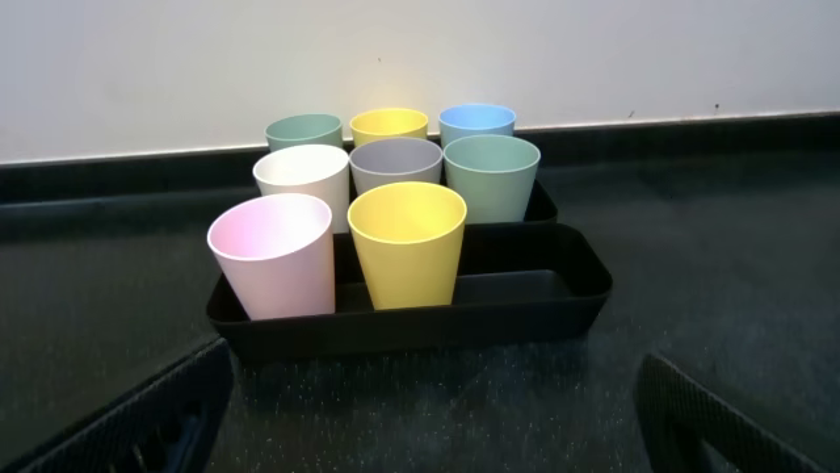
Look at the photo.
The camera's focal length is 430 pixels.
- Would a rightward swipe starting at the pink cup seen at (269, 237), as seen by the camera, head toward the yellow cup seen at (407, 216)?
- yes
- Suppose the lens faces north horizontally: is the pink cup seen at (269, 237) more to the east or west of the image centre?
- west
